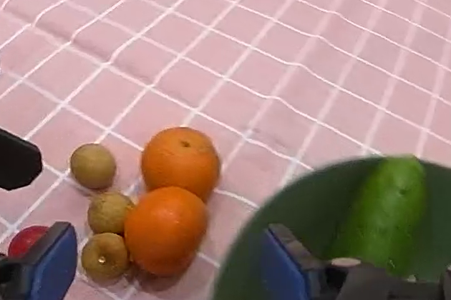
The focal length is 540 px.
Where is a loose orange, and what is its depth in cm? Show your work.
Position in the image: (166, 229)
Opposite edges: (142, 272), (183, 191)
Size in the image = sqrt((183 - 142)^2 + (272 - 191)^2) = 91 px
Physical size ≈ 4.7 cm
Depth = focal length * physical size / size in the image = 540 * 4.7 / 91 = 27.9 cm
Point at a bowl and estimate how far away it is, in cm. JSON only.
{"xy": [238, 271], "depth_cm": 21.4}
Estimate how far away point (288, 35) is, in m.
0.44
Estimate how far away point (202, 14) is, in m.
0.45
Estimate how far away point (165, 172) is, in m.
0.29
